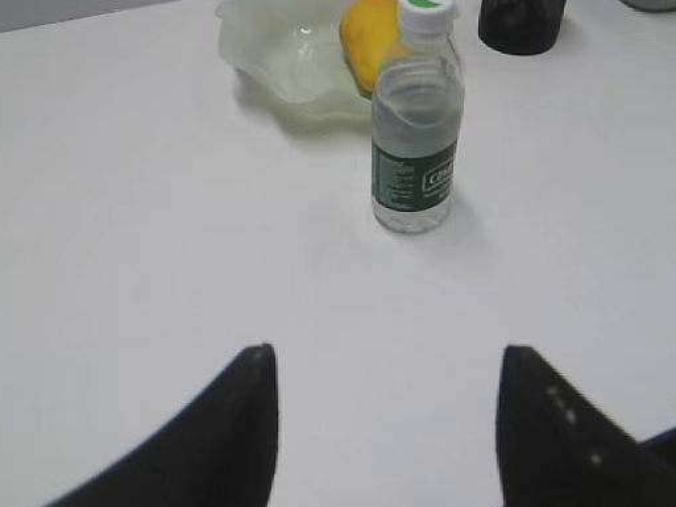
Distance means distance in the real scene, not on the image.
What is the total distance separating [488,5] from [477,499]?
0.441 metres

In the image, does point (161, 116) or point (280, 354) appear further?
point (161, 116)

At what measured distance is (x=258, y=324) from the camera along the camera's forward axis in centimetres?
41.6

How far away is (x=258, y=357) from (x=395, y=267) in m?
0.334

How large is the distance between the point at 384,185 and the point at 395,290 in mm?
71

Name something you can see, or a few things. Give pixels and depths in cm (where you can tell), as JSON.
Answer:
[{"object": "water bottle", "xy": [414, 124]}, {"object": "ruffled pale green plate", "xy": [273, 37], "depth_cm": 59.7}, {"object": "yellow mango", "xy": [368, 34], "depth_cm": 53.8}]

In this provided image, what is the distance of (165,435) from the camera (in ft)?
0.292

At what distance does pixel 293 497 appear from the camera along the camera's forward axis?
348mm

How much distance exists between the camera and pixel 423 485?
0.350 metres

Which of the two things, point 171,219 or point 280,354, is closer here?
point 280,354

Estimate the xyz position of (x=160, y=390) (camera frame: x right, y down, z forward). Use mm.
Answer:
(-103, 79, 390)

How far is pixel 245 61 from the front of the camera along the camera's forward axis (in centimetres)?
54.7

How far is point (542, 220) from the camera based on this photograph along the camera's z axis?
0.465 m

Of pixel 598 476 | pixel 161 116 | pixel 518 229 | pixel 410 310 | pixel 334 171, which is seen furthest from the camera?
pixel 161 116

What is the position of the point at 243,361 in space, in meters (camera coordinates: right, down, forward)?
(-0.016, 0.018, 0.111)

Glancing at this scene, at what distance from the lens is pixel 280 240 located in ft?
1.509

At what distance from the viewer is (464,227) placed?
463mm

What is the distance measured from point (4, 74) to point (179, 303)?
0.317 m
